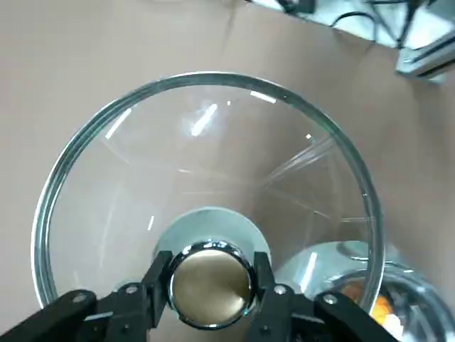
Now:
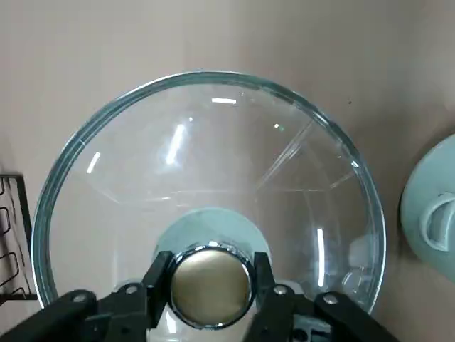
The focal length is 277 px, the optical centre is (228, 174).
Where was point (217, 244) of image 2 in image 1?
moved
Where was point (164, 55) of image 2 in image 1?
[99, 90]
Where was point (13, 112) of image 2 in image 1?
out of view
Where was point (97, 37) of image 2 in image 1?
[48, 55]
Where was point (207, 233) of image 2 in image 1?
moved
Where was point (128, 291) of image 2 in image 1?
on the gripper
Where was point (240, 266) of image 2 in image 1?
moved
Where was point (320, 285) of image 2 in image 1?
hidden
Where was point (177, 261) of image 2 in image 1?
moved
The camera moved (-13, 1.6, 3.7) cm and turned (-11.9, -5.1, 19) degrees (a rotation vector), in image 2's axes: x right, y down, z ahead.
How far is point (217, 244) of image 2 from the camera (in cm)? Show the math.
Same point in image 1: it moved, so can't triangulate
Depth by eye ~ 13.3 cm
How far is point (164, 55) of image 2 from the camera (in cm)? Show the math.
Same point in image 1: (99, 90)
Lens distortion: small
Without the rotation = (99, 90) rotated by (11.9, 5.1, -19) degrees = (90, 74)
Parallax in x = 90 - 164 = -74 px
Pixels from centre = 90 - 228 = -138 px
Depth = (focal length * move right - pixels from centre * move ahead) / parallax = (277 * (-13) - (-138) * 3.7) / (-74) = (-3601 - (-510.6)) / (-74) = -3090.4 / (-74) = 41.8 cm
